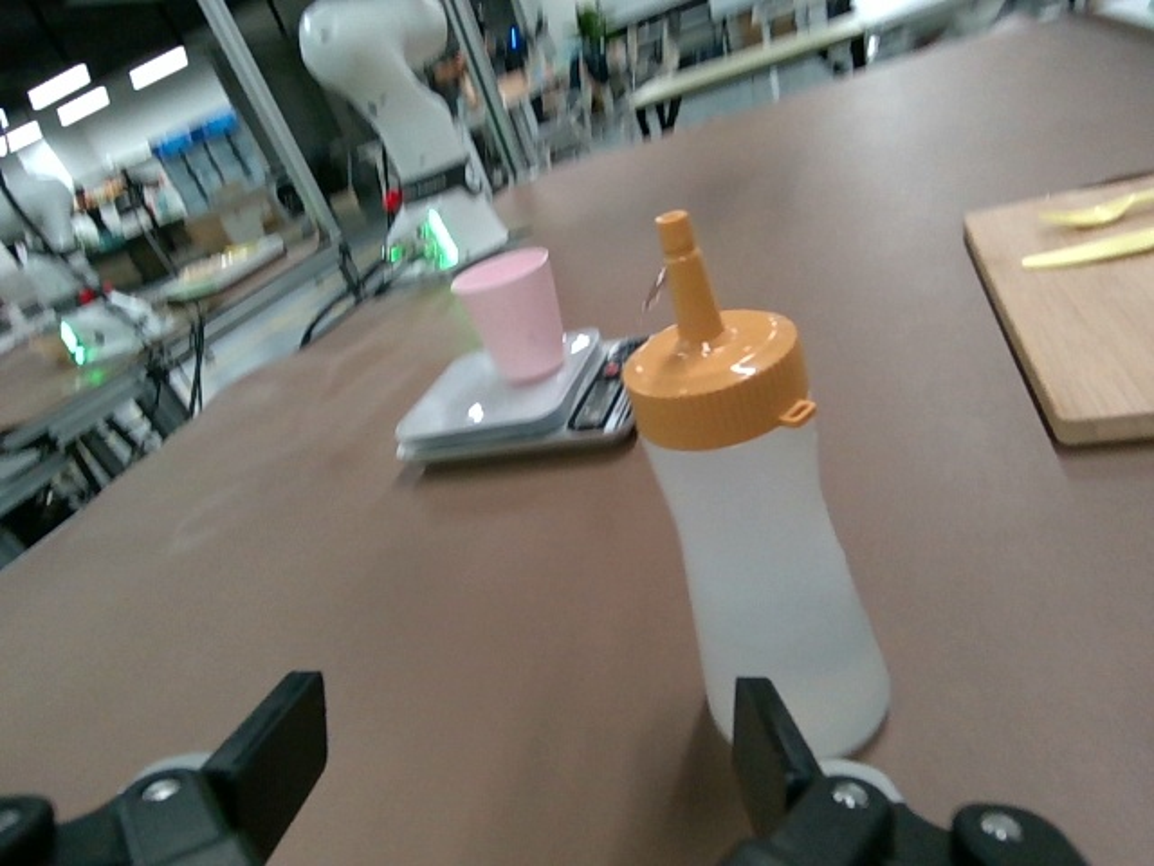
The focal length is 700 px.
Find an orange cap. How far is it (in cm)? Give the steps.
Pixel: (714, 379)
Edges: (674, 211), (732, 444)
Apparent size = √((732 - 674)² + (444 - 211)²) = 240 px
Actual size ≈ 6.6 cm
Depth = focal length × actual size / apparent size = 700 × 6.6 / 240 = 19.2 cm
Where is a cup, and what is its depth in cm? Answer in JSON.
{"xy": [507, 293], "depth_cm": 49.5}
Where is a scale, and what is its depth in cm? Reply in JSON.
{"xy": [475, 415], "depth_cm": 52.5}
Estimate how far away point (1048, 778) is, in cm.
22.6
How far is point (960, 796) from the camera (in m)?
0.231
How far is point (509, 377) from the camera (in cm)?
54.6
